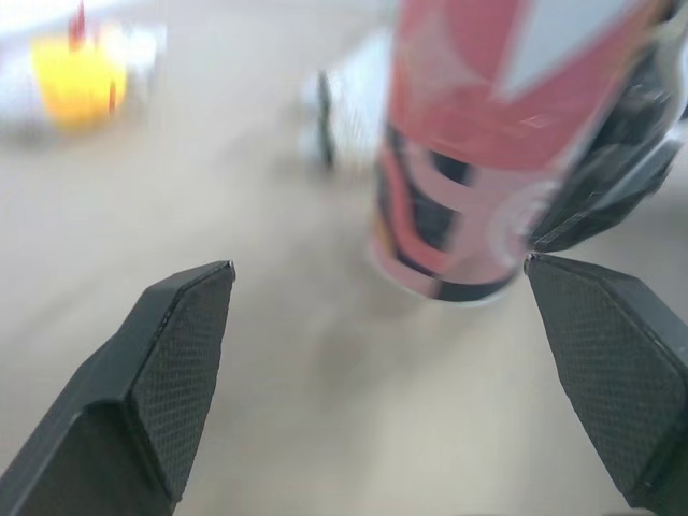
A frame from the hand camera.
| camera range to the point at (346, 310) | 20.4 cm |
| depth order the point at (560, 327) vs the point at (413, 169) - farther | the point at (413, 169) |
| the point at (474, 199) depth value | 12.6 cm |
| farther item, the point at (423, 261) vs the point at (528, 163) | the point at (423, 261) |
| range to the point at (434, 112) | 11.4 cm |
